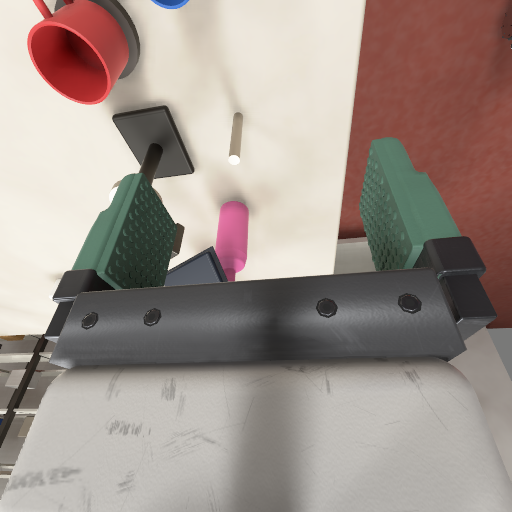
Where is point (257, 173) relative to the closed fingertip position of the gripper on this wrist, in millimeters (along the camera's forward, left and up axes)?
(543, -3, 172)

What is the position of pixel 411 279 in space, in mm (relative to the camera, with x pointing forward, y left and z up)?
(63, -36, -5)

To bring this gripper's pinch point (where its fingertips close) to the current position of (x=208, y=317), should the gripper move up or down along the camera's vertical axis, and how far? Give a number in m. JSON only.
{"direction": "down", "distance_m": 0.045}

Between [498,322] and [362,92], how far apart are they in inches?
149.49

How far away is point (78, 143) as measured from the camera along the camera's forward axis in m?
0.611

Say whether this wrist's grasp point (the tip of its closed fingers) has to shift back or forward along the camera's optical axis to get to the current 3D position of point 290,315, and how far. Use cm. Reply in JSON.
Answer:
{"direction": "back", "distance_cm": 6.5}

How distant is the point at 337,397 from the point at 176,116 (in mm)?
619

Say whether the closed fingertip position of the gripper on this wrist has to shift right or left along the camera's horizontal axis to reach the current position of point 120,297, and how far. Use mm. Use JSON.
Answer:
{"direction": "left", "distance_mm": 38}

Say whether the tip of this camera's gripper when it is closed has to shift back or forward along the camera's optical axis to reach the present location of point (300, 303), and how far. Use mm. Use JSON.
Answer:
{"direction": "back", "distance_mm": 63}

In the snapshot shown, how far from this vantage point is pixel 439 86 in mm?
1219

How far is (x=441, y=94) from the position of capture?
124.6 cm

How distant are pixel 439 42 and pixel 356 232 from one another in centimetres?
118.6

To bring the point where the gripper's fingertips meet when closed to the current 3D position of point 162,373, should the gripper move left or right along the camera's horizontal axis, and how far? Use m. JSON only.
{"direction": "left", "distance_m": 0.022}

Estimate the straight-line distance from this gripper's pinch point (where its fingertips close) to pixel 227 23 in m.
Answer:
0.457

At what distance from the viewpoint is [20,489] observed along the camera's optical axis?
0.052 m

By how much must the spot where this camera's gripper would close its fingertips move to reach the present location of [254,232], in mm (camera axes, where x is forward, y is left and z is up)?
(731, 6, 43)

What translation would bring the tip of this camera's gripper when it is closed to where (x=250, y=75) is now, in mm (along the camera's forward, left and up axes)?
(365, 11, 295)

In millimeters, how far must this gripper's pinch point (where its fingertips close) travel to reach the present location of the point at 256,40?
457

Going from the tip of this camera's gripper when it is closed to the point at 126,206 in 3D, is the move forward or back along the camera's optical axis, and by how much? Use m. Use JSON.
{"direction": "back", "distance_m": 0.020}

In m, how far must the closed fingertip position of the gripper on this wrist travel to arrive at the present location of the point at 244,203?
0.639
